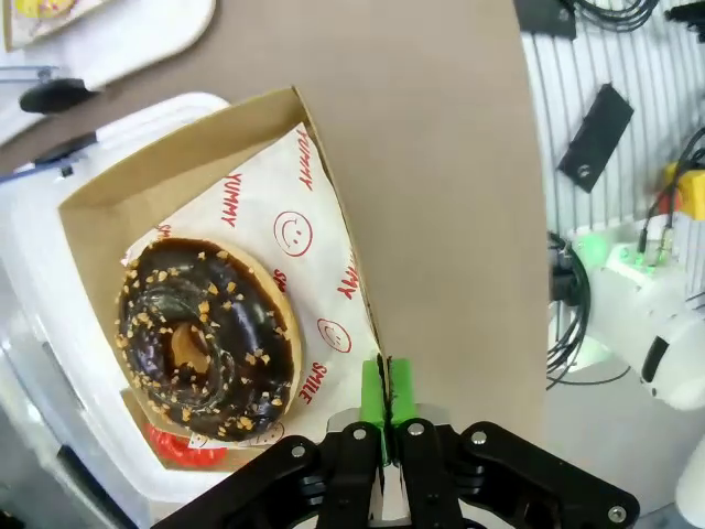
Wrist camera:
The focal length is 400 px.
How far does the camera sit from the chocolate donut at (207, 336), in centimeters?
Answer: 13.9 centimeters
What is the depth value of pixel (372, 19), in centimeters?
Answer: 27.7 centimeters
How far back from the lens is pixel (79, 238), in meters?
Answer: 0.166 meters
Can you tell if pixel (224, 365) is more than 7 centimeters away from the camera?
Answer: yes
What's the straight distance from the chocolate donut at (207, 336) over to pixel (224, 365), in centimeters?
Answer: 1.2 centimeters
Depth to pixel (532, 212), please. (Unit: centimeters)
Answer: 34.5 centimeters
